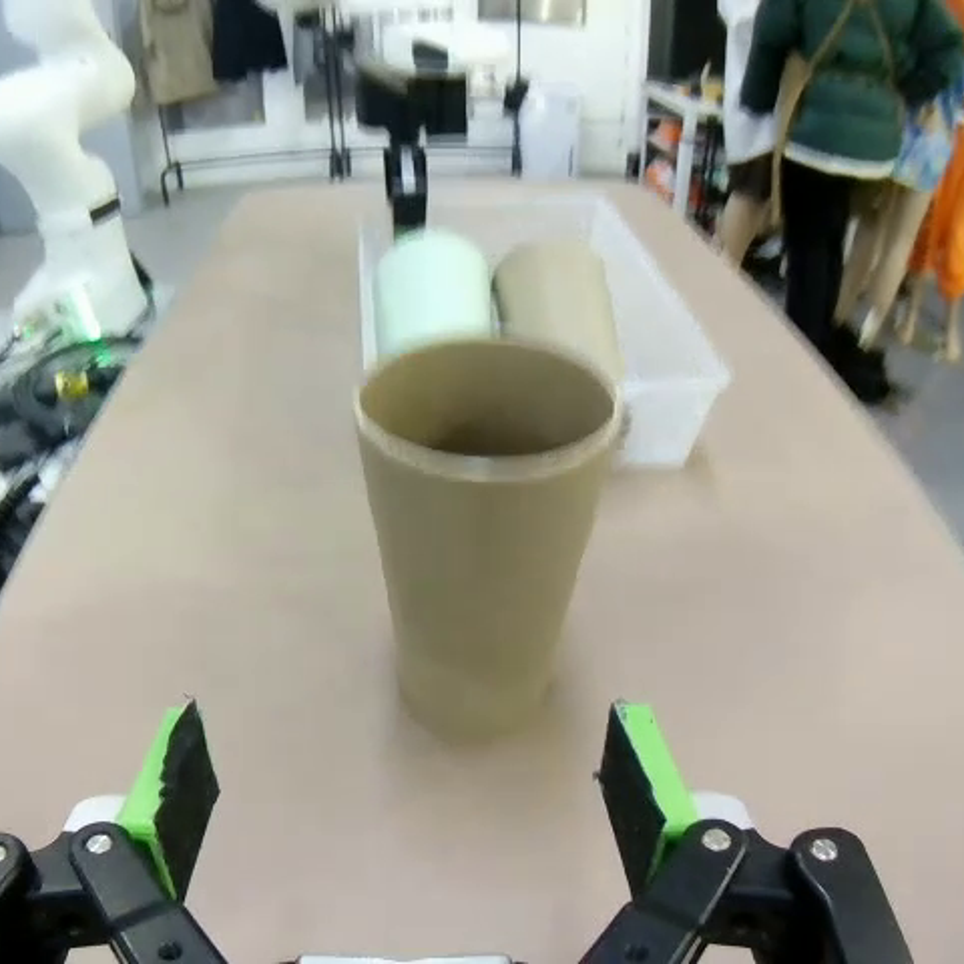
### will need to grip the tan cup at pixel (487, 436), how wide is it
approximately 7.2cm

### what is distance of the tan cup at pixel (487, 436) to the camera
approximately 27.9cm

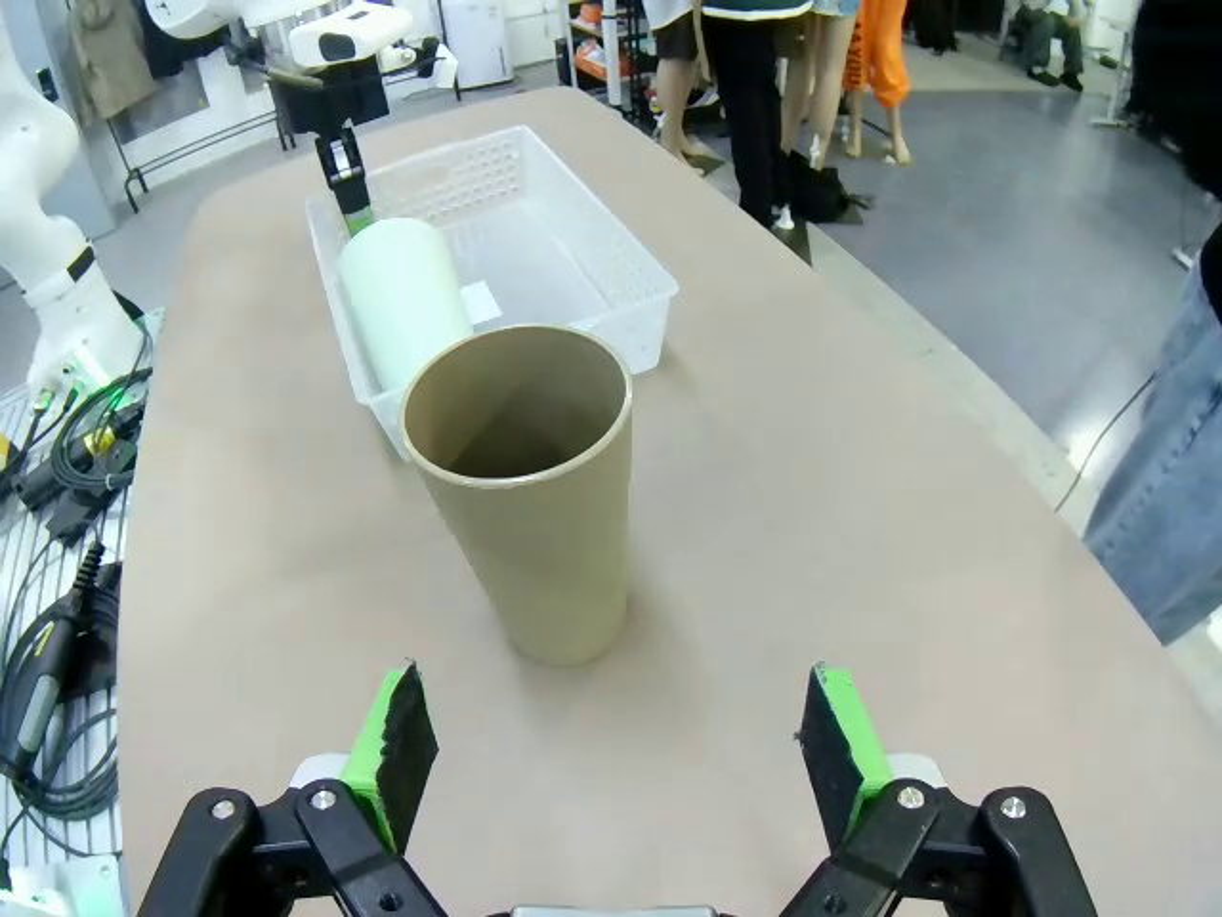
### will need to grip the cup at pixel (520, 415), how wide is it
approximately 7.4cm

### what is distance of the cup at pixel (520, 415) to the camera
approximately 30.0cm

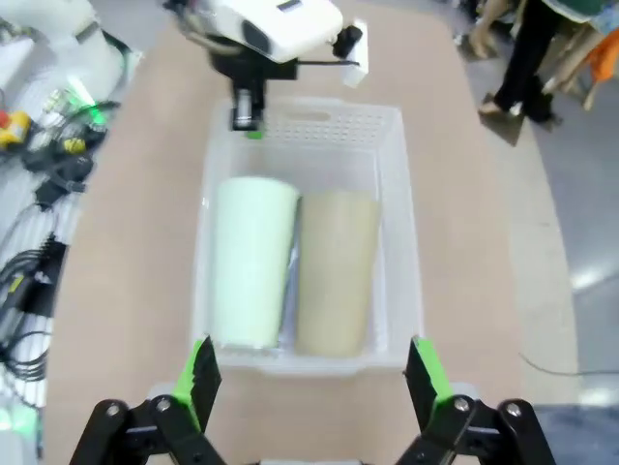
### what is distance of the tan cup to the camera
approximately 31.8cm

